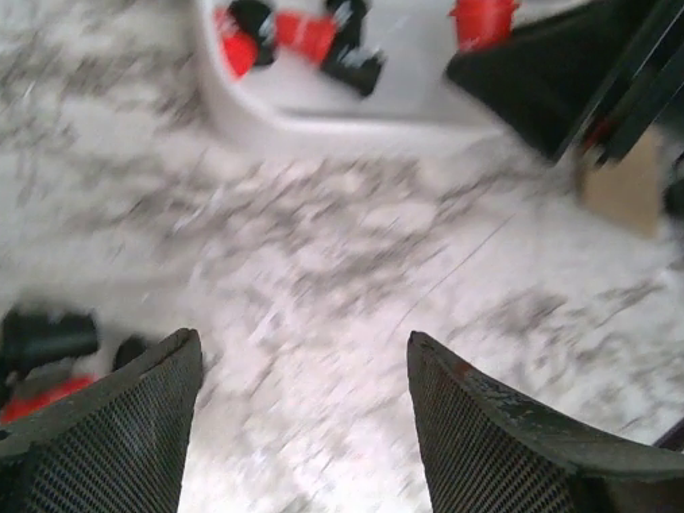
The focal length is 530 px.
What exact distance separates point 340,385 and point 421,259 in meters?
0.120

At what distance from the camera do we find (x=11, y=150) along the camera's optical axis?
0.962ft

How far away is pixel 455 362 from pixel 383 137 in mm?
255

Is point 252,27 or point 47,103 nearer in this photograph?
point 47,103

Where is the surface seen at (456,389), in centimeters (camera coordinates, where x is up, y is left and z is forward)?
(-2.6, -2.2, 10.4)

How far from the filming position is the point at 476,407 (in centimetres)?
9.2

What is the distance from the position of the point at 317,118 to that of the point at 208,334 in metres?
0.185

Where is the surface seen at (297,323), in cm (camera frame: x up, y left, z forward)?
(-4.3, 2.9, 34.1)

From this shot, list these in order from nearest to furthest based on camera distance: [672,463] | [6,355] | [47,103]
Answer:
[672,463]
[6,355]
[47,103]

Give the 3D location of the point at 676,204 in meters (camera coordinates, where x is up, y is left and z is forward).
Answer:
(0.054, -0.349, 0.572)

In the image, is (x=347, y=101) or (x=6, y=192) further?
(x=347, y=101)

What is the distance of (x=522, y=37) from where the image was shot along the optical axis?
260 millimetres

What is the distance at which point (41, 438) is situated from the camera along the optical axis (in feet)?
0.231

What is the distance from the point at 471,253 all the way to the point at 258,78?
0.697ft

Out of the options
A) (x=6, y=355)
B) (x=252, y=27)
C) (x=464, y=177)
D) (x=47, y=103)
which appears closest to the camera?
(x=6, y=355)

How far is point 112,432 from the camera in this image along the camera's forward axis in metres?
0.080

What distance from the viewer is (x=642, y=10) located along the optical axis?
0.224 meters

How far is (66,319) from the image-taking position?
0.256m

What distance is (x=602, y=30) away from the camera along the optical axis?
9.30 inches

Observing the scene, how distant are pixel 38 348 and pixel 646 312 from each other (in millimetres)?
511

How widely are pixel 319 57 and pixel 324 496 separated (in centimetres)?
30.2

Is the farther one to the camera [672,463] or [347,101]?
[347,101]

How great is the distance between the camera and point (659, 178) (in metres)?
0.582
